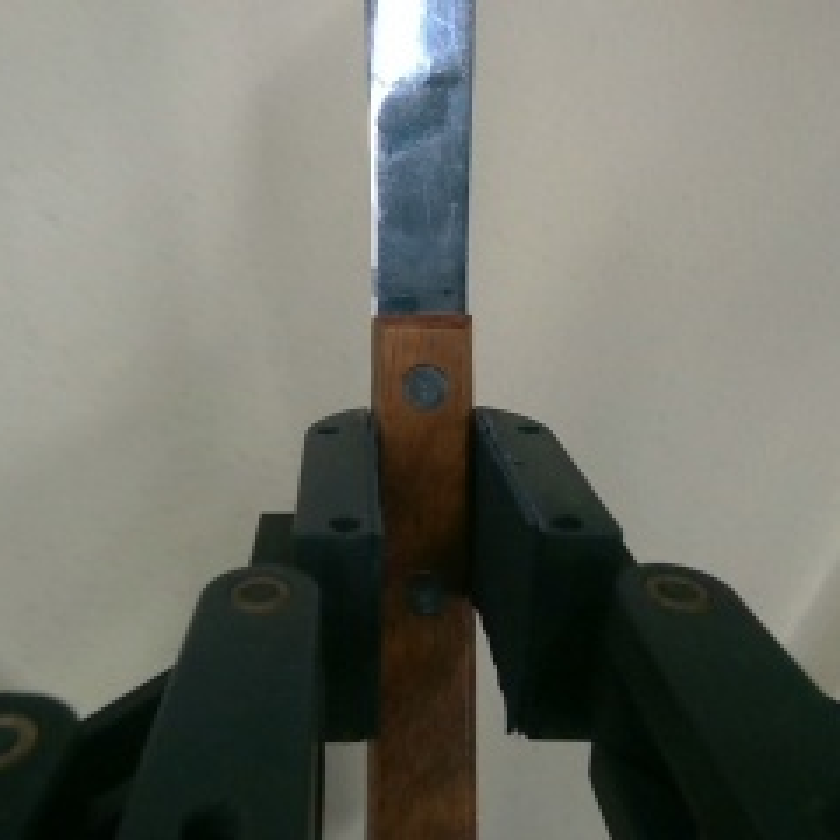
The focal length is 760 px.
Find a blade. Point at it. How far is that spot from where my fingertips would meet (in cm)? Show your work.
Where the fingertips would meet: at (425, 470), depth: about 11.4 cm
Blade: at (418, 159), depth: about 9.3 cm
Ahead = object depth - fingertip depth = 9.3 - 11.4 = -2.1 cm
Right of the fingertips: about -0.3 cm
Down from the fingertips: about -3.9 cm
Total distance = sqrt(ahead^2 + right^2 + down^2) = sqrt((-2.1)^2 + (-0.3)^2 + (-3.9)^2) = 4.4 cm
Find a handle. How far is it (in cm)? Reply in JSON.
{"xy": [425, 596], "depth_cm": 9.5}
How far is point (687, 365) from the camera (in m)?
0.177
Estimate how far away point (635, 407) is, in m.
0.172
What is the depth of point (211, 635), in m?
0.062
